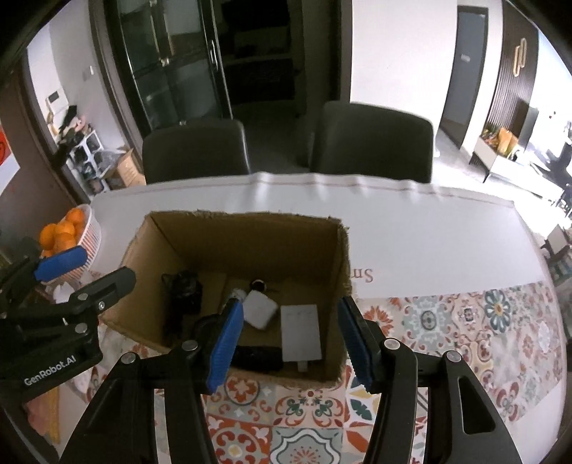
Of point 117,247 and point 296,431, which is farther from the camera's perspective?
point 117,247

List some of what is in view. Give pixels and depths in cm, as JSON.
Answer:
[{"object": "flat grey rectangular adapter", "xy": [300, 332], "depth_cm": 26.5}, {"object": "white square charger", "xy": [259, 308], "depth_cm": 28.3}]

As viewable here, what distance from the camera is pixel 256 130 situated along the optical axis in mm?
2136

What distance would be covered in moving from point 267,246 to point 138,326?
0.622ft

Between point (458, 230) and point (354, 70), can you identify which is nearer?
point (458, 230)

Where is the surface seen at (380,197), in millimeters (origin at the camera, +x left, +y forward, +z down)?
(-198, 441, -105)

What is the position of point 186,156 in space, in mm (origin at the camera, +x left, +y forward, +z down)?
(287, 529, -249)

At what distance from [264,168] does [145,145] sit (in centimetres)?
122.3

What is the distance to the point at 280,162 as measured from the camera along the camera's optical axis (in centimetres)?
171.2

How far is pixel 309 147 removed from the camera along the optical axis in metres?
1.523

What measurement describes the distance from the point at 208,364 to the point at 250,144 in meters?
2.171

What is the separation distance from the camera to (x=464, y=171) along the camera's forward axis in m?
1.724

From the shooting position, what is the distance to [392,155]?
0.573 meters

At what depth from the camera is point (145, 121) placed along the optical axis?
3.896 ft

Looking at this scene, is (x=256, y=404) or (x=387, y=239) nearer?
(x=256, y=404)

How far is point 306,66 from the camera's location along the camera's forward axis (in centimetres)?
101.6

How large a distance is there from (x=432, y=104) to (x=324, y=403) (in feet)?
4.864

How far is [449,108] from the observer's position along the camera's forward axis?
2.162 meters
